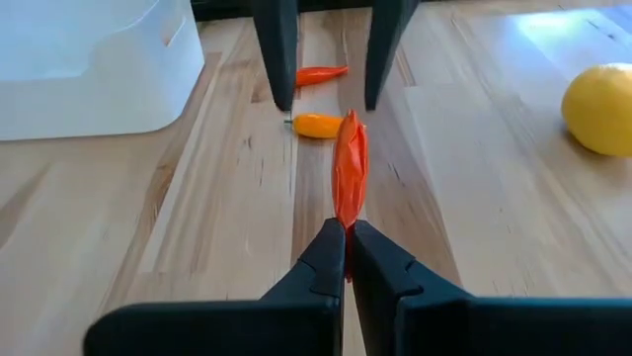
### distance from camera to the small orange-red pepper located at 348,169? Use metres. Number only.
0.109

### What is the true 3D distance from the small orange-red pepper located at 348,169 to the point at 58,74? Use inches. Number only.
9.0

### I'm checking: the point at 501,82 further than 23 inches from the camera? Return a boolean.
False

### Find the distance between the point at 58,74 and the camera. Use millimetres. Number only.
218

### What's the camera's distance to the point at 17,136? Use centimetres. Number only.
26.0

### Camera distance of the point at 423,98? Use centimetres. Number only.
26.2

